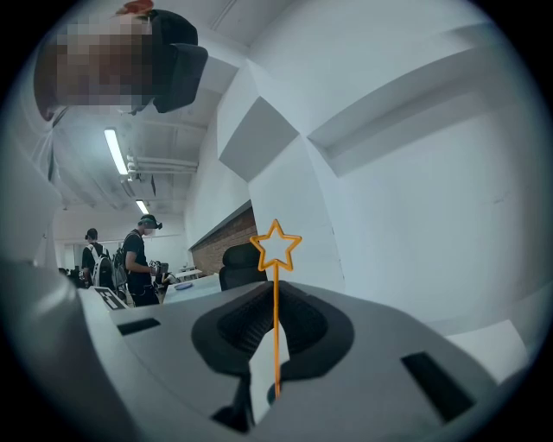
The star stick at column 276, row 264 appears at a camera distance of 116 mm.
Pixel column 285, row 177 sits 496 mm from the camera.
Measured from the camera, pixel column 279, row 222 is 540 mm away.
The direct distance between the star stick at column 276, row 264 and pixel column 276, row 141 works out to 507 mm.
The distance from the camera to pixel column 168, row 192 comes out to 2977 mm.
From the camera's viewpoint, the farther of pixel column 248, row 238 and pixel column 285, row 176 is pixel column 248, row 238.
The estimated depth of pixel column 371, row 143 from the camera is 394 mm.
